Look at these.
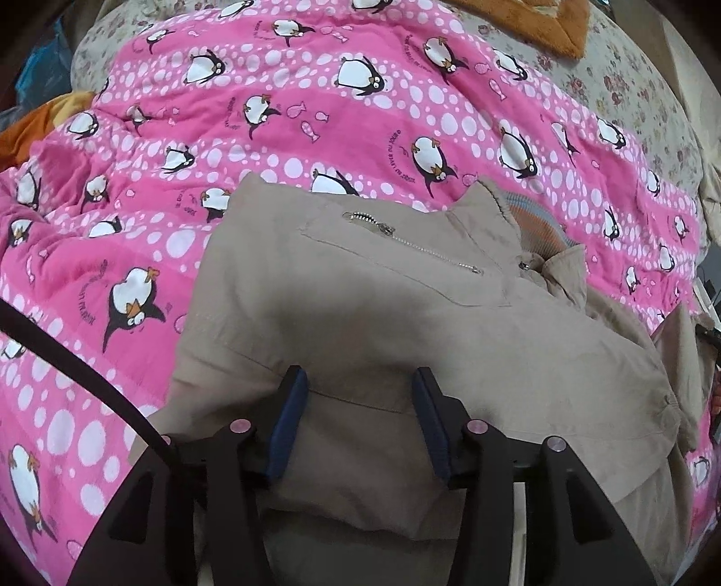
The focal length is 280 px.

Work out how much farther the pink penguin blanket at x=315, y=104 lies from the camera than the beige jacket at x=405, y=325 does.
3.5 inches.
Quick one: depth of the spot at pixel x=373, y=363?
4.7 inches.
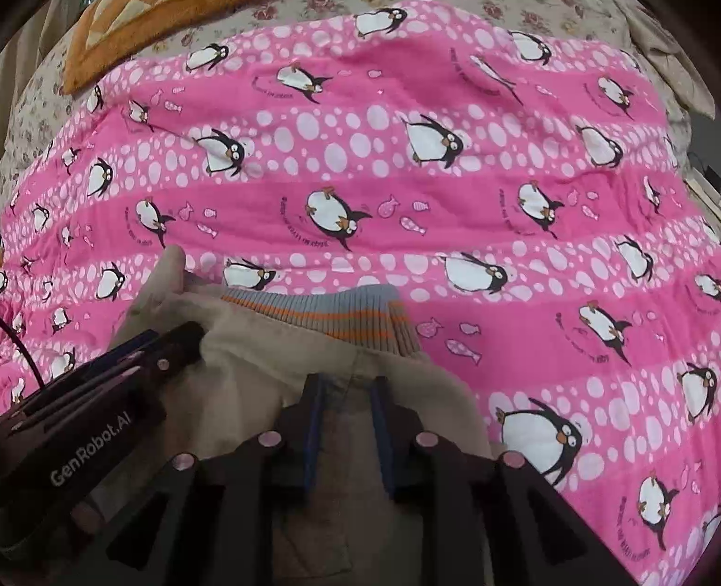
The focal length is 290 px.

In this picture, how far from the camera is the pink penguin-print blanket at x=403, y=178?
8.5 inches.
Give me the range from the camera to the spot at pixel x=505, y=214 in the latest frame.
8.6 inches.
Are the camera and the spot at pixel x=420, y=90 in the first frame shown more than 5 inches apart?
Yes.
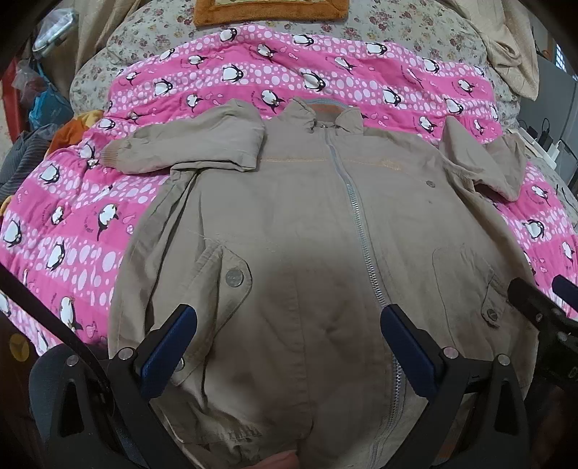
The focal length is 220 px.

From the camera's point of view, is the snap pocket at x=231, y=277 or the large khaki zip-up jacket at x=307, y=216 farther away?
The large khaki zip-up jacket.
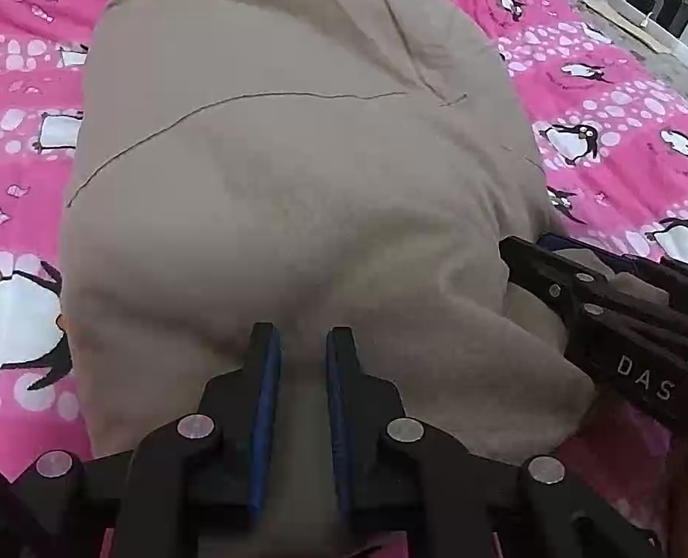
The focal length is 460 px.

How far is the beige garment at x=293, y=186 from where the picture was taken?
5.1 inches.
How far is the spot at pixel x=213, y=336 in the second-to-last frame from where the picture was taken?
5.7 inches.
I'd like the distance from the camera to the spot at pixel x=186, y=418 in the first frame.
3.4 inches.
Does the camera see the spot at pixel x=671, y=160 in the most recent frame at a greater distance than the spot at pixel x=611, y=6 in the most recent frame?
No.
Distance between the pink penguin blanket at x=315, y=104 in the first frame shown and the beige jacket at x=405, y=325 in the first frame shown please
9.1 inches.
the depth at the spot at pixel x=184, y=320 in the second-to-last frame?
3.7 inches.
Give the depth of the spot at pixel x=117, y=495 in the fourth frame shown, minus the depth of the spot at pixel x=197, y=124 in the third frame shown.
-9.4 inches.
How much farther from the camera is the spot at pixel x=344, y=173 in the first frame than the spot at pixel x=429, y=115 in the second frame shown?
1.7 inches.
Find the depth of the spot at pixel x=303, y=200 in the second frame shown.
8.9 inches.
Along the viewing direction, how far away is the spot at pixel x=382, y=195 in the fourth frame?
5.4 inches.
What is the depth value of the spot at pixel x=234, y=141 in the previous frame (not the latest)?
10.4 inches.
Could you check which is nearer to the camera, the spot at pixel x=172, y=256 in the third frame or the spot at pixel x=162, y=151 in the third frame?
The spot at pixel x=172, y=256 in the third frame.
